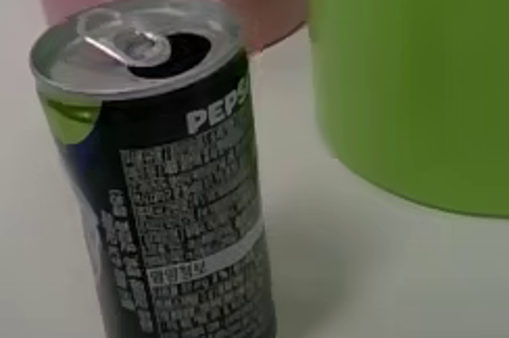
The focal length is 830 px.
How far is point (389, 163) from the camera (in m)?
0.297
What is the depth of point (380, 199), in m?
0.302
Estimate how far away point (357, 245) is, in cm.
28.3
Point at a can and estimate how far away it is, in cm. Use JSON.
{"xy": [155, 126], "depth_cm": 18.1}
